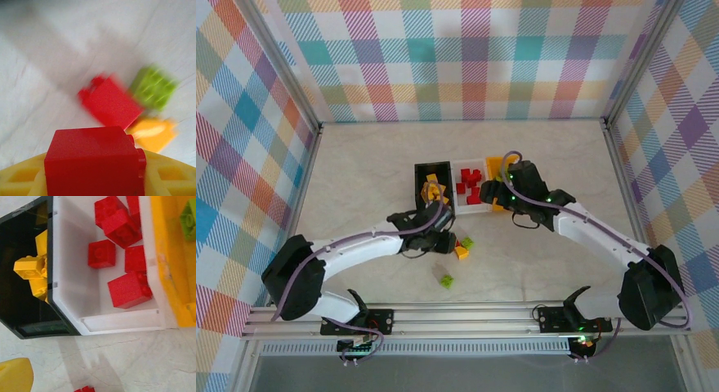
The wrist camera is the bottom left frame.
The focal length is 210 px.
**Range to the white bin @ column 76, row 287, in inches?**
9.9

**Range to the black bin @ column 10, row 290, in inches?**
12.5

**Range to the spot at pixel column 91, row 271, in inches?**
11.1

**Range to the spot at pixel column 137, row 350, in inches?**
9.8

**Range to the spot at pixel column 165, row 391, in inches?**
8.8

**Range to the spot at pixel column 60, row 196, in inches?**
9.9

